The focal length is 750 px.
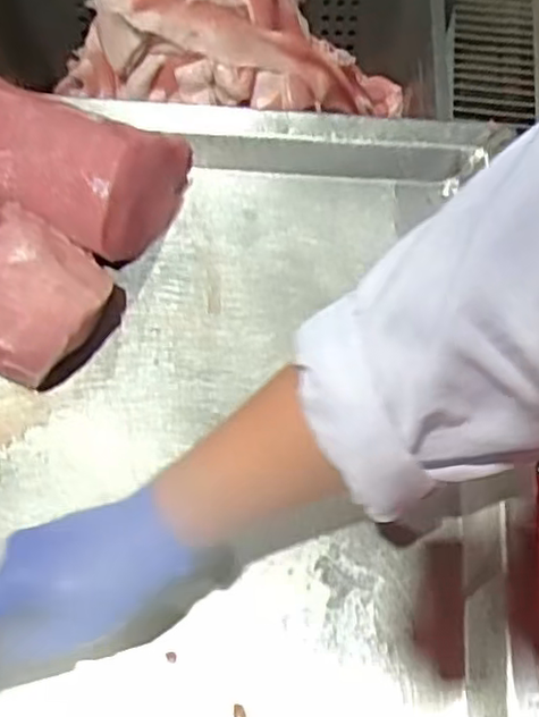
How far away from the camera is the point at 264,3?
2.840 ft

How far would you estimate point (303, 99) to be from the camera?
867 millimetres

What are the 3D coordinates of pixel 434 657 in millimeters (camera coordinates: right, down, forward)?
(112, 203, 479)

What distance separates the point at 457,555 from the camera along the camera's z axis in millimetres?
507

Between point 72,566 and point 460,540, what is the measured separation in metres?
0.265

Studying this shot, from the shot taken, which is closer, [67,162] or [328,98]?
[67,162]

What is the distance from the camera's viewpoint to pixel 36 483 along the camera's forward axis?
0.544 meters

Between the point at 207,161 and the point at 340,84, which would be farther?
the point at 340,84

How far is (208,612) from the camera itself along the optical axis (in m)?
0.500

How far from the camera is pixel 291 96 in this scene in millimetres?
861

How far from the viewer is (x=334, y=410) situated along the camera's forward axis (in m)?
0.373

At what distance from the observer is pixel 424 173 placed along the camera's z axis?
0.644 metres

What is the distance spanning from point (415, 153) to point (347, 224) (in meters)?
0.081

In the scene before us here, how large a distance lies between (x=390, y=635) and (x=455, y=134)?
1.334 feet

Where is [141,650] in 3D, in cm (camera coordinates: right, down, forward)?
(-8.8, 20.0, 49.0)

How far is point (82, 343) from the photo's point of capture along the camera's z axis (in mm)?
566

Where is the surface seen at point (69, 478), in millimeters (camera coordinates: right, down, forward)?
(-146, 89, 545)

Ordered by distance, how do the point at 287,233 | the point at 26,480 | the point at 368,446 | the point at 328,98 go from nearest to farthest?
the point at 368,446 < the point at 26,480 < the point at 287,233 < the point at 328,98

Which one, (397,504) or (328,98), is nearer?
(397,504)

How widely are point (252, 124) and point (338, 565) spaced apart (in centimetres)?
36.8

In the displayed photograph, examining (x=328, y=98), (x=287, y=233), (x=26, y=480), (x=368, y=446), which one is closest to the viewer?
(x=368, y=446)

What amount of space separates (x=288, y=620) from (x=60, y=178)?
0.360m

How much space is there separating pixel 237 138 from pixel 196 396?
22.3 cm
